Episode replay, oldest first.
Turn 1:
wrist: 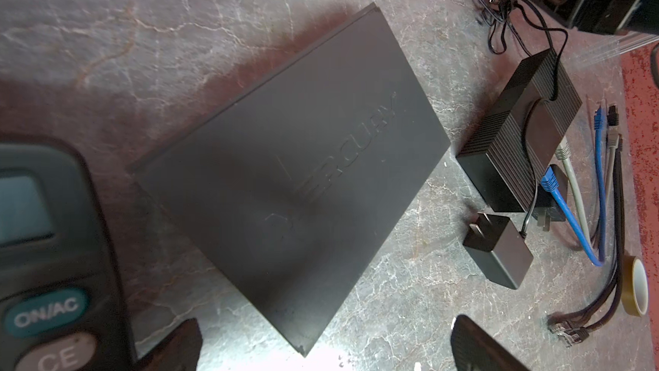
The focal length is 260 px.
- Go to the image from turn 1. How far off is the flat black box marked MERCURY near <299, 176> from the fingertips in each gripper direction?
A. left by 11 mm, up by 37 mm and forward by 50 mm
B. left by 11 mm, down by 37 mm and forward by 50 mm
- A.
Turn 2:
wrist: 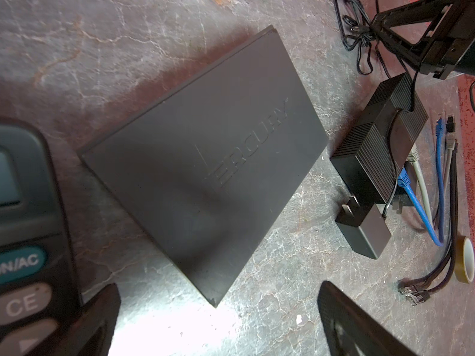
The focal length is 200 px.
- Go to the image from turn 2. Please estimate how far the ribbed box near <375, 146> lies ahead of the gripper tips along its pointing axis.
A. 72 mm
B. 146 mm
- B.
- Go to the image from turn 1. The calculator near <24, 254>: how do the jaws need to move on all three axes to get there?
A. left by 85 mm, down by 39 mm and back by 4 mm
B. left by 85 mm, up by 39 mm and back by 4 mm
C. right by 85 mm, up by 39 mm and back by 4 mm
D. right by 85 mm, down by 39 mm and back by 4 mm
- B.
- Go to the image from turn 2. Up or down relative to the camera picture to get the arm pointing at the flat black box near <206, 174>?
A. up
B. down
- A.
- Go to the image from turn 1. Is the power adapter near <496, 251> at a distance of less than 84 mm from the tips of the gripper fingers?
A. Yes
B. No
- B.
